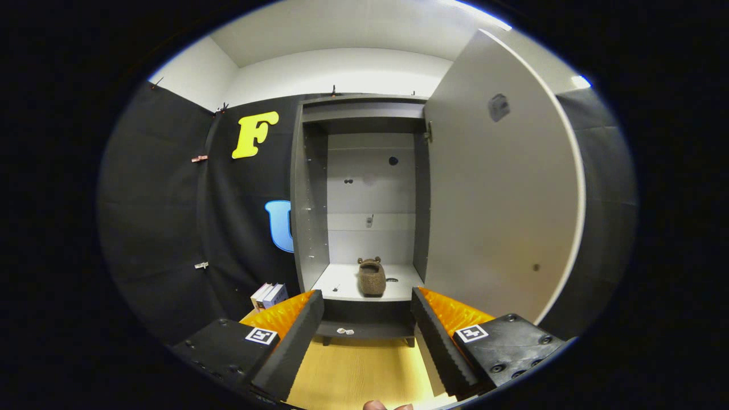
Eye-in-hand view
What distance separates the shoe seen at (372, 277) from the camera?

0.493 meters

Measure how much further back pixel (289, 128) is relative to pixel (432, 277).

0.375 meters

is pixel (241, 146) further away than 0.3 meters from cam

yes

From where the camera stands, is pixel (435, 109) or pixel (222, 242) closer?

pixel (435, 109)

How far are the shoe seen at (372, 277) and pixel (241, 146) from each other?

0.967 meters

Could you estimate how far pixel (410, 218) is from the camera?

0.725 meters

